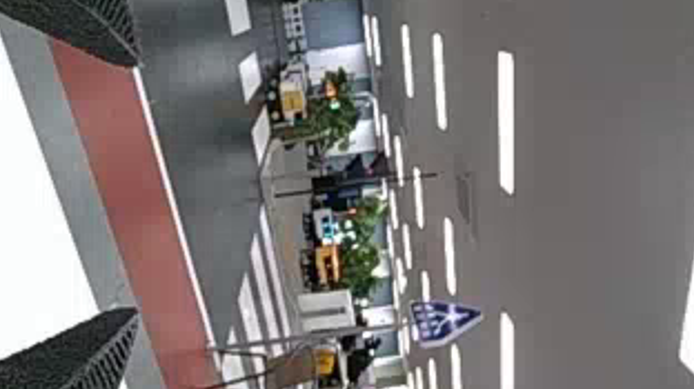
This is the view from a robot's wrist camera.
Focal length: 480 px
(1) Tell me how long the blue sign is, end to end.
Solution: 0.45 m.
